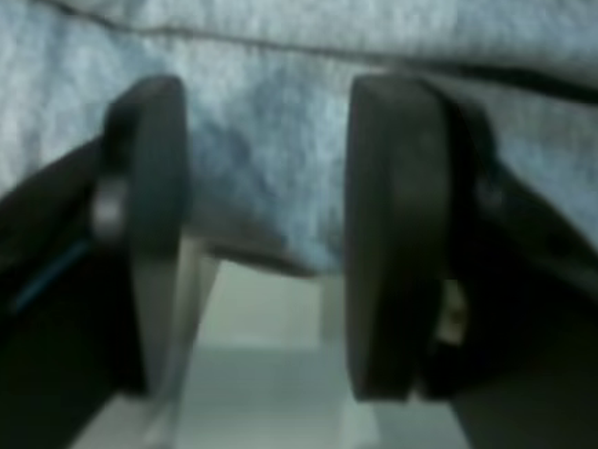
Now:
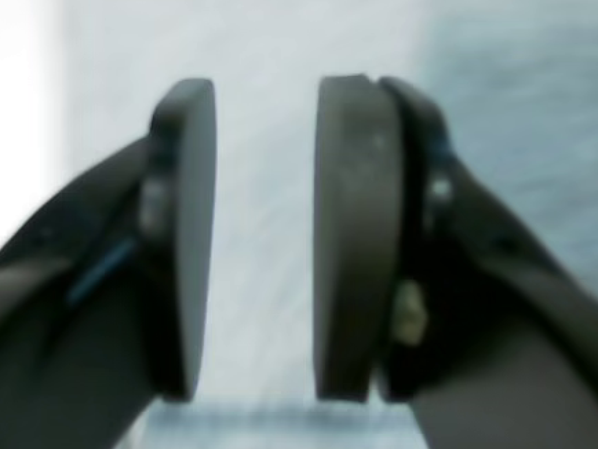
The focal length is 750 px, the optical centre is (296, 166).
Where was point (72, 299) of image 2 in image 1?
on the gripper
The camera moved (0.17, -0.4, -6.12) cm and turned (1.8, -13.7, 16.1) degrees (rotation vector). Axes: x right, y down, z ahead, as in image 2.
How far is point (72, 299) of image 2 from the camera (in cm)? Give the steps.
Same point in image 1: it moves with the camera, so can't triangulate
Estimated depth ~ 7.8 cm
